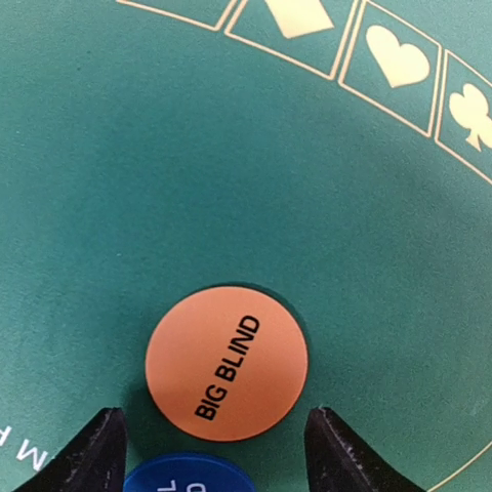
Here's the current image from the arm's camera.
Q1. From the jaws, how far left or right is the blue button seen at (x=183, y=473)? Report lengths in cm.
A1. 1cm to the left, roughly.

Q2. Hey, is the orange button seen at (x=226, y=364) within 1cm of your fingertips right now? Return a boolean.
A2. false

